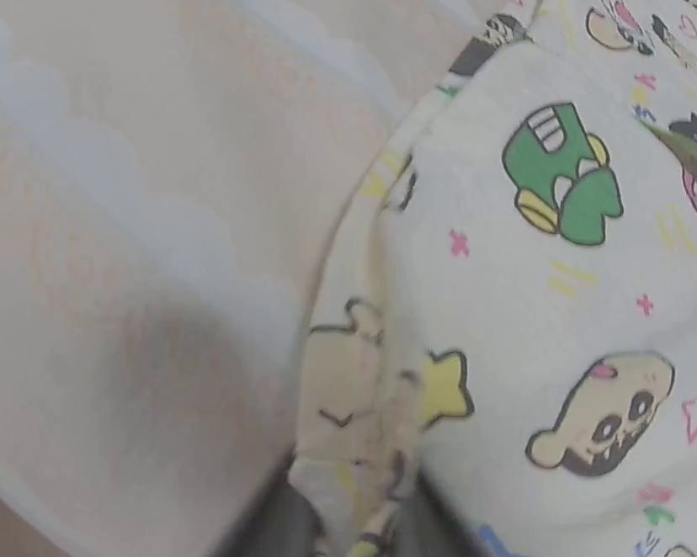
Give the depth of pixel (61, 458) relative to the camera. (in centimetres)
7.8 cm
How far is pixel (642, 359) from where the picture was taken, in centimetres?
11.2 cm
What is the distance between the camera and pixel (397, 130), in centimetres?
12.2 cm
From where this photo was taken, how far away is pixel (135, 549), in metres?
0.083 m
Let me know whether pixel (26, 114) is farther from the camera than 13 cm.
no
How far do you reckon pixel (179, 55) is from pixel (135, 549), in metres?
0.124 m
